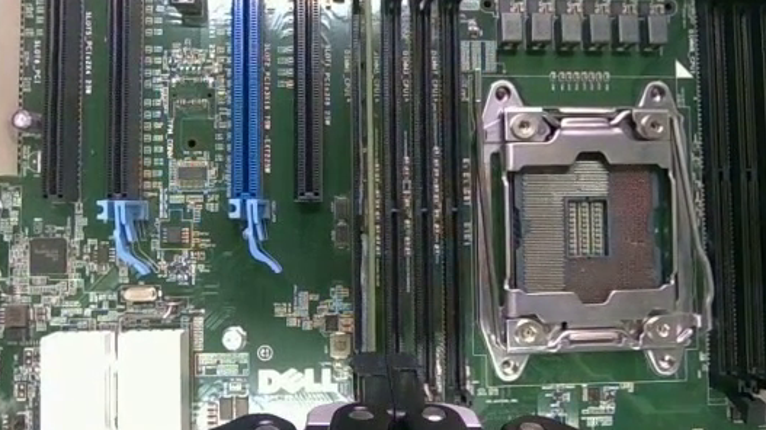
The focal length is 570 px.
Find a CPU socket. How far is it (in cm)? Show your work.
Location: (592, 263)
Opposite edges: (589, 110), (596, 351)
Size in the image = sqrt((596 - 589)^2 + (351 - 110)^2) = 241 px
True size: about 8.3 cm
Depth = focal length * true size / size in the image = 570 * 8.3 / 241 = 19.6 cm
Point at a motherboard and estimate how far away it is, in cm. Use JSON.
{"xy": [266, 112], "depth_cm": 19.6}
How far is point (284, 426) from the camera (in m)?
0.101
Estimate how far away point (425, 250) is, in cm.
19.5
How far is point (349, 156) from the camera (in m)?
0.197
